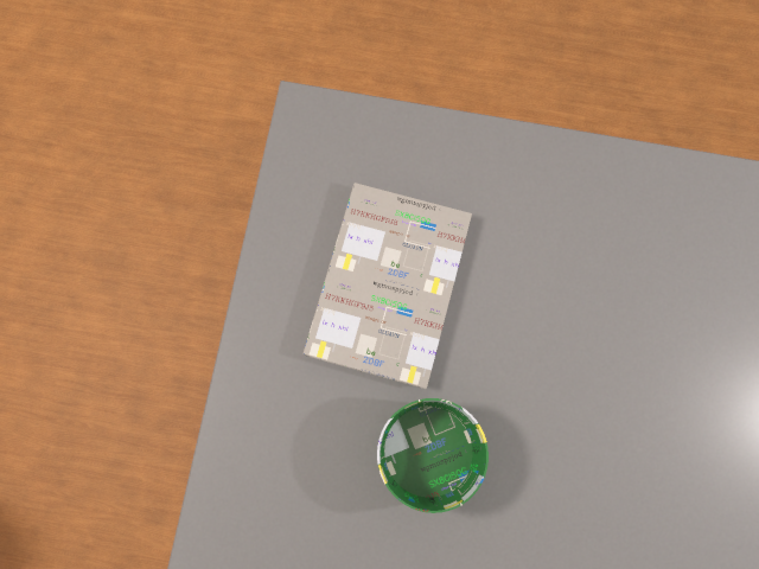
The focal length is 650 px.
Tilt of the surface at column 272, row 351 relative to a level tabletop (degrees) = 0
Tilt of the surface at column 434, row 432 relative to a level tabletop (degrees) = 0
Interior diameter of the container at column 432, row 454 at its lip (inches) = 4.7
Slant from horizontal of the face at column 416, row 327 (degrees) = 0
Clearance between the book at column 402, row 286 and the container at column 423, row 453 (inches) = 0.7
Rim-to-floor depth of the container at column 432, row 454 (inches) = 2.5
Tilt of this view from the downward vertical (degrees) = 11
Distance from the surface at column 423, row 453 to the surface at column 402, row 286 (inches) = 8.1
